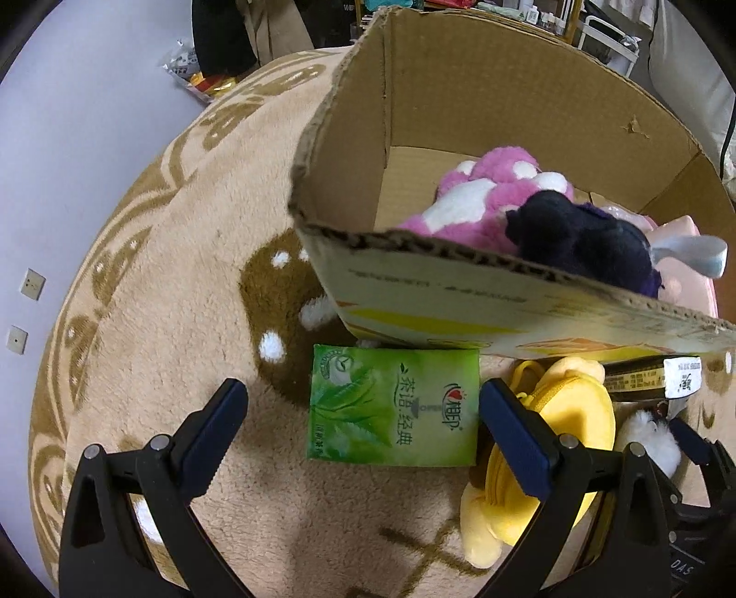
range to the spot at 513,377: 132 millimeters
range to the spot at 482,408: 102 millimeters
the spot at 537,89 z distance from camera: 106 millimeters
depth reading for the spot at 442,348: 124 millimeters
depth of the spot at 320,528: 114 millimeters
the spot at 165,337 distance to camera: 152 millimeters
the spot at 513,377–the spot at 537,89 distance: 166 millimeters
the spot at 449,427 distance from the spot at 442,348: 36 millimeters
